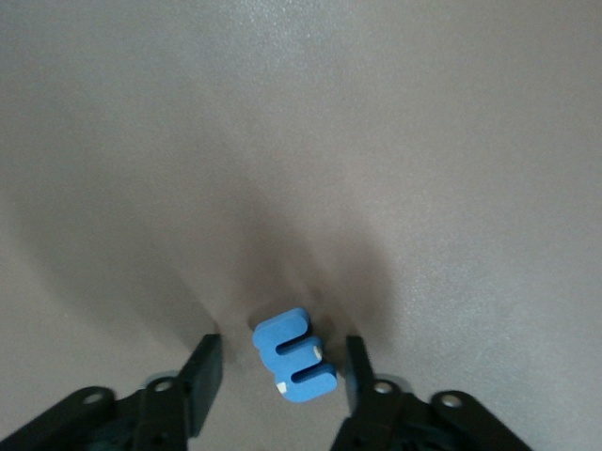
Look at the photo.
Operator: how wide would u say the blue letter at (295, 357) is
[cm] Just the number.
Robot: 2.5
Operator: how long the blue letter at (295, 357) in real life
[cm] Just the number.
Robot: 3.8
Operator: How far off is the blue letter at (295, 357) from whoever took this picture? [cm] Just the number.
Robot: 14.8
